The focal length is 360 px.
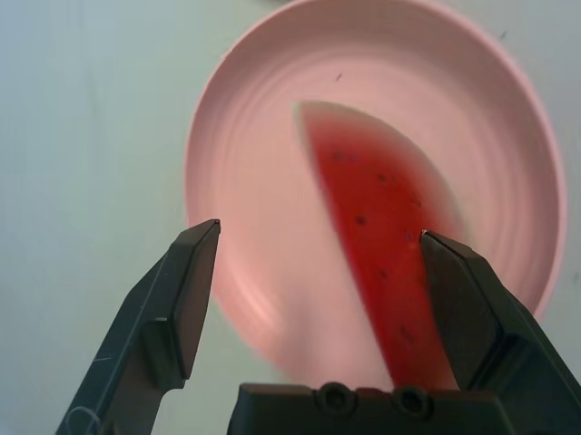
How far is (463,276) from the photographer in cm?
9.6

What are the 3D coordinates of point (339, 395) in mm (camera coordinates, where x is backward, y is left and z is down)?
(-61, -8, 30)

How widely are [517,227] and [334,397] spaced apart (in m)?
0.122

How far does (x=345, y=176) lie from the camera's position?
18.9 centimetres

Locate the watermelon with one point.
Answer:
[381, 227]

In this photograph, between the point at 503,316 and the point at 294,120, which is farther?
the point at 294,120

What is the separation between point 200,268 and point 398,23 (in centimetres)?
13.4

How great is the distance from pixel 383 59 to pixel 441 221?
80 millimetres

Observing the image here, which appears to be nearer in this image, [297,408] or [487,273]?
[297,408]

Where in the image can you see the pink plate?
[246, 218]

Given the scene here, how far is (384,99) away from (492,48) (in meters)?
0.049

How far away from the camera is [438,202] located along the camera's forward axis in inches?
6.40

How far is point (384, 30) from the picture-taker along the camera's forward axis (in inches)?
6.29

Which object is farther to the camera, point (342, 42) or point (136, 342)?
point (342, 42)

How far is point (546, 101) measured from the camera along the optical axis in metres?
0.136

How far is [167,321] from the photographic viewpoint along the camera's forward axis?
7.8 centimetres

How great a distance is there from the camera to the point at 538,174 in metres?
0.135

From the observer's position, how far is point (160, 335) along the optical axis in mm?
80

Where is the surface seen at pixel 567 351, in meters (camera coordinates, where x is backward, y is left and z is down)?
(-0.146, -0.114, 0.054)
